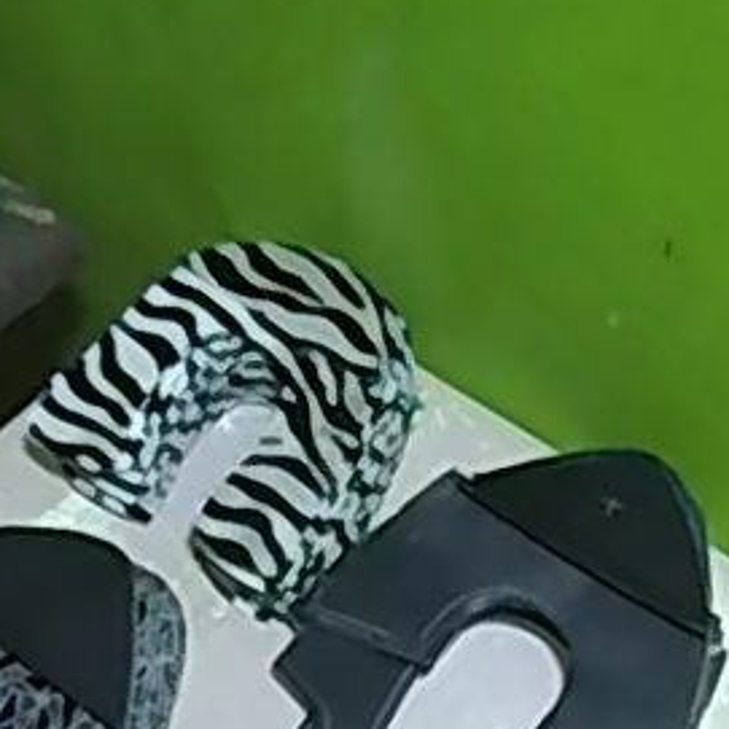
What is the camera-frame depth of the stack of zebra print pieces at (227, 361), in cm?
80.6
